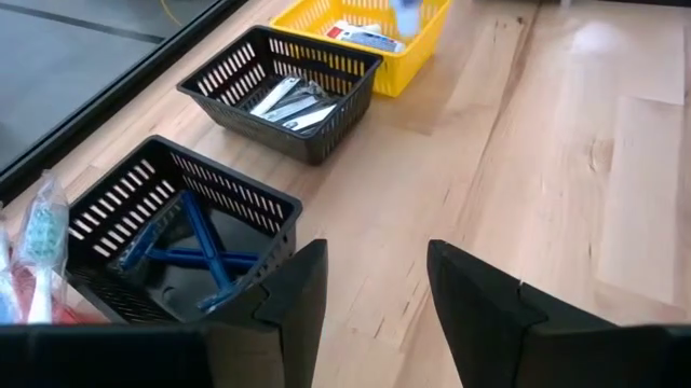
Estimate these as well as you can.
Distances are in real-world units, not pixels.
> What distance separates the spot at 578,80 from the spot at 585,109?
Around 40 mm, point to point.
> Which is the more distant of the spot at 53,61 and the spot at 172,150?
The spot at 53,61 lies farther out.
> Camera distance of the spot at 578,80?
The spot at 578,80 sits about 325 mm away.
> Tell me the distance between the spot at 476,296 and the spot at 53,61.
Around 3078 mm.
